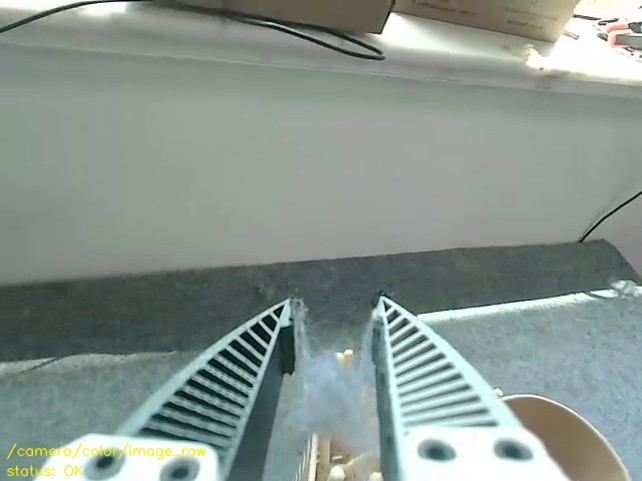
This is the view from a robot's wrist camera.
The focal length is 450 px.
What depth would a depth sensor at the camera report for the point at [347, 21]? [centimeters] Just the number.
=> 33.4
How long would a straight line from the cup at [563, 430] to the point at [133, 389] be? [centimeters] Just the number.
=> 32.6
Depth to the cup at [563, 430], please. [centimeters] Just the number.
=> 22.6
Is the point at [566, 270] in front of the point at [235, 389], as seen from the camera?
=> Nope.
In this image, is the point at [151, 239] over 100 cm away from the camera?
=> Nope.
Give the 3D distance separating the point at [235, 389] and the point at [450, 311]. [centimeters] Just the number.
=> 45.5
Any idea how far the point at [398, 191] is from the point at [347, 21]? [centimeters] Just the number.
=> 20.7
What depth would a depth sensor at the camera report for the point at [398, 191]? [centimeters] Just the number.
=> 49.8
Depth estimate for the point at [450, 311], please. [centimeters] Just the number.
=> 51.6
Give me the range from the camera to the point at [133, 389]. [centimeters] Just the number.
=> 38.9
